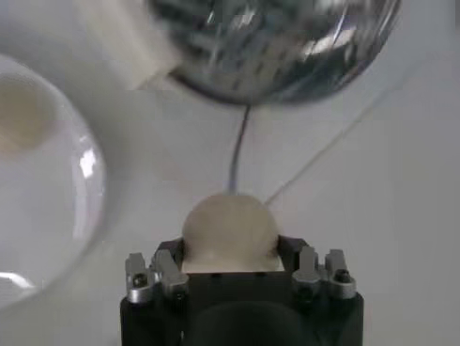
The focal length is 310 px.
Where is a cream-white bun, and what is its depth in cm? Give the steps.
Position in the image: (229, 229)
Endpoints: (182, 233), (279, 233)
Size in pixels = 279 - 182 = 97 px
Real size ≈ 7.5 cm
Depth = focal length * real size / size in pixels = 310 * 7.5 / 97 = 24.0 cm
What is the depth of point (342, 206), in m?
0.67
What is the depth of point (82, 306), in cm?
46.5
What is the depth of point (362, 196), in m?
0.69
